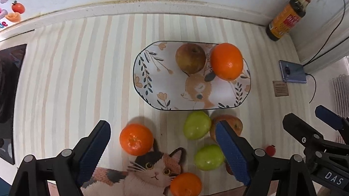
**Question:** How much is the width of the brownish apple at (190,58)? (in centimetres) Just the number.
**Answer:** 6.2

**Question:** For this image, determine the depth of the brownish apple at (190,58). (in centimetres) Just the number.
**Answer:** 28.8

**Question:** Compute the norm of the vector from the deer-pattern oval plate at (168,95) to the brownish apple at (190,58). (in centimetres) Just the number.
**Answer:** 9.0

